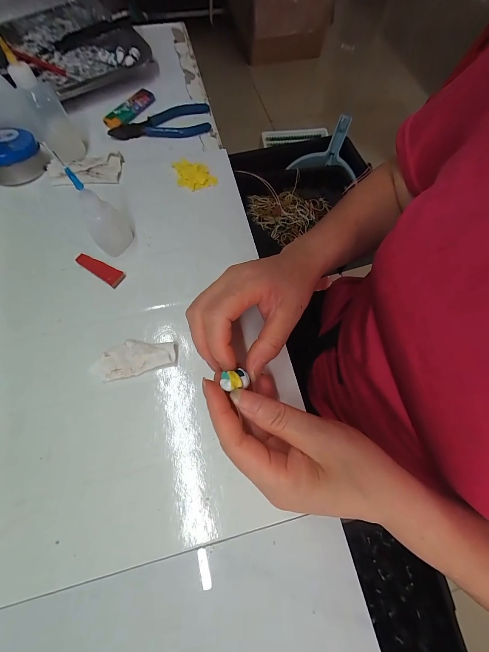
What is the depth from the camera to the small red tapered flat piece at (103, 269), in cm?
26.2
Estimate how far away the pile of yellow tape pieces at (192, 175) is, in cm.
30.8
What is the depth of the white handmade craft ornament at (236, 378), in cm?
18.4
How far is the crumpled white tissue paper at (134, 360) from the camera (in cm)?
23.6
